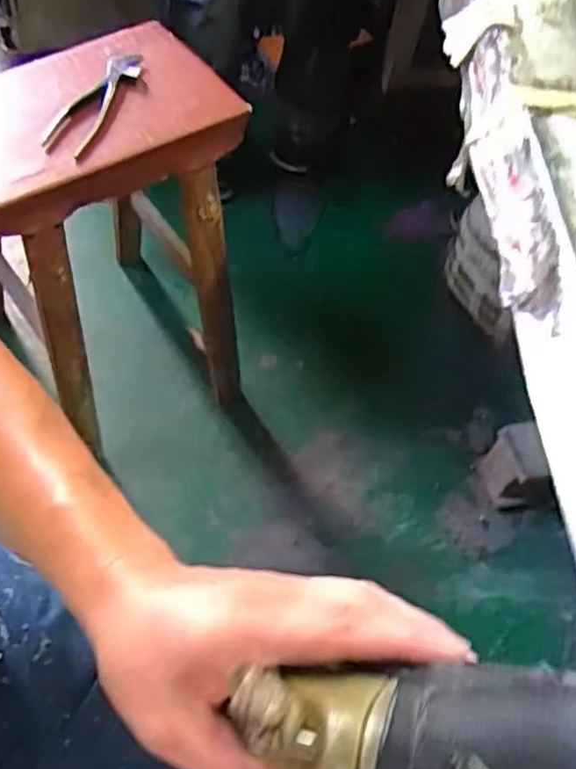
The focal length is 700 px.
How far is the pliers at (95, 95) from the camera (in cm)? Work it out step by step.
Opposite edges: (117, 57), (47, 153)
Real size across the line of sight ~ 15.0 cm
Size in pixels = sqrt((117 - 47)**2 + (153 - 57)**2) = 119 px
Distance = focal length * real size / size in pixels = 700 * 15.0 / 119 = 88.2 cm
